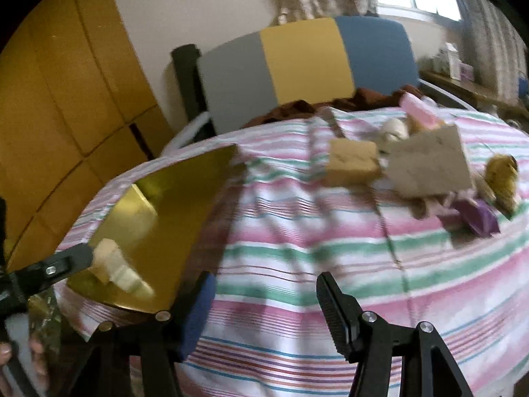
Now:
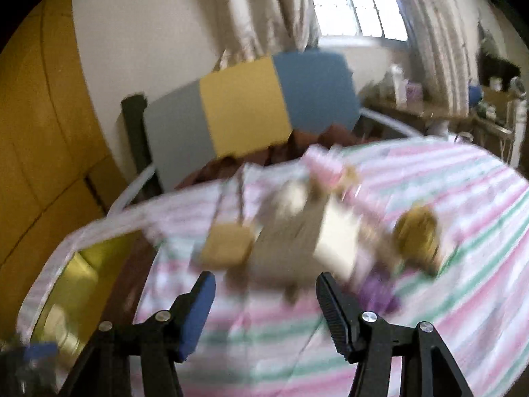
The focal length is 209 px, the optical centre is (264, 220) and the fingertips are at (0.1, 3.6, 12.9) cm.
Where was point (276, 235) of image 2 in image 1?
[413, 148]
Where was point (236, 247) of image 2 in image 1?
[364, 160]
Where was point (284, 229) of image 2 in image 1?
[420, 143]
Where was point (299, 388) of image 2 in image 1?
[448, 290]
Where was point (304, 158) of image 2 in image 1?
[402, 102]
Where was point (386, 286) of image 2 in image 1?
[490, 209]
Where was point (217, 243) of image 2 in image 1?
[343, 156]
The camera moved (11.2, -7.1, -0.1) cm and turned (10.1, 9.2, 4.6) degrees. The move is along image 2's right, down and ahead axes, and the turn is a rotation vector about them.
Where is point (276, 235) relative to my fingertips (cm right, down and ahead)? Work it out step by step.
Match in image 1: (413, 148)
Lens distortion: too large to triangulate
Depth by eye ≈ 20.8 cm
Right of the camera = (x − centre x) × depth / focal length = (276 − 264) × 20.8 / 209 = 1.2 cm
Down from the camera = (y − centre y) × depth / focal length = (235 − 220) × 20.8 / 209 = 1.5 cm
From the fingertips = (right, down, depth) − fingertips = (1.2, 1.5, 20.8) − (0.1, 3.6, 12.9) = (1.1, -2.1, 7.9) cm
Between the fingers? no
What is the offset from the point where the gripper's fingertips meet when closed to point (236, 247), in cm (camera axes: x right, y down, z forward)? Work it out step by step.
Match in image 1: (364, 160)
Lens distortion: too large to triangulate
Depth by eye ≈ 25.2 cm
Right of the camera = (x − centre x) × depth / focal length = (236 − 264) × 25.2 / 209 = -3.4 cm
Down from the camera = (y − centre y) × depth / focal length = (247 − 220) × 25.2 / 209 = 3.3 cm
From the fingertips = (right, down, depth) − fingertips = (-3.4, 3.3, 25.2) − (0.1, 3.6, 12.9) = (-3.5, -0.3, 12.3) cm
Between the fingers? no
